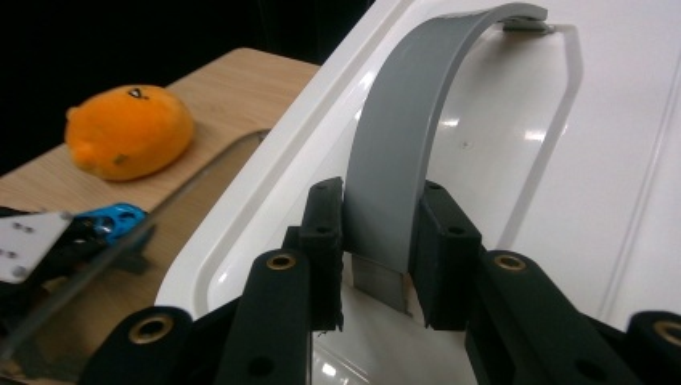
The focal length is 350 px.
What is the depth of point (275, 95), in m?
0.582
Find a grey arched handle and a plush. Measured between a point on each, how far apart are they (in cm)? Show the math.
Grey arched handle: at (411, 84), depth ≈ 9.3 cm
Plush: at (129, 133), depth ≈ 40.6 cm
Gap across the image ≈ 26.8 cm
Depth gap = 40.6 - 9.3 = 31.3 cm
Total distance = sqrt(gap across the image^2 + depth gap^2) = sqrt(26.8^2 + 31.3^2) = 41.2 cm
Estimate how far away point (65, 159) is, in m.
0.501
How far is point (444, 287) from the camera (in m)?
0.077
